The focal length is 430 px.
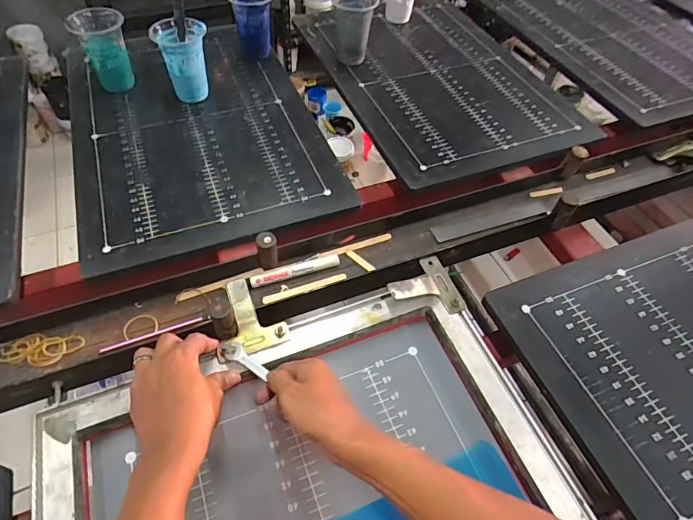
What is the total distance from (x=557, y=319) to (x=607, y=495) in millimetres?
196

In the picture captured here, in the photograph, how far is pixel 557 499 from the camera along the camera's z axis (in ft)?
1.351

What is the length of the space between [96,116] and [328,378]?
660mm

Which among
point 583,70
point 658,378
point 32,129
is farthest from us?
point 32,129

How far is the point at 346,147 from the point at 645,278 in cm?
152.6

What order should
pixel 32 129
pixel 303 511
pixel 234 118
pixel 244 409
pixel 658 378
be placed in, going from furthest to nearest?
pixel 32 129, pixel 234 118, pixel 658 378, pixel 244 409, pixel 303 511

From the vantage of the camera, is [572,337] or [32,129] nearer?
[572,337]

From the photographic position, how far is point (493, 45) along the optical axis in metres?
0.979

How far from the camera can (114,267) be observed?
0.558 meters

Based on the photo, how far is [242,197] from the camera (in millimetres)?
646

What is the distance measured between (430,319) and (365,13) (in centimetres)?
59.9

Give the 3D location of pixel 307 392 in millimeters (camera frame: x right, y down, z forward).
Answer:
(-35, 115, 377)

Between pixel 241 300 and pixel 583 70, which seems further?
pixel 583 70

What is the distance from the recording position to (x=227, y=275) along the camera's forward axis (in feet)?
1.811

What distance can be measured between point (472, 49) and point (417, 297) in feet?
2.328

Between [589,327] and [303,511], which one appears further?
[589,327]

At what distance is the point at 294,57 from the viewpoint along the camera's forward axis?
7.255 feet

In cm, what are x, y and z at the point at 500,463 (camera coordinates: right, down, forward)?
(15.8, 20.9, 45.0)

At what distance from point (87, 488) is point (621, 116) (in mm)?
1044

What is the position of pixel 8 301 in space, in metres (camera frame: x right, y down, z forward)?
(-0.425, 0.052, 0.529)

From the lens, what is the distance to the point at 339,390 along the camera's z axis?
0.375 meters

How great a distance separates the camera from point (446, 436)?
46.2 centimetres

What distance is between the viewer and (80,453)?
0.418m
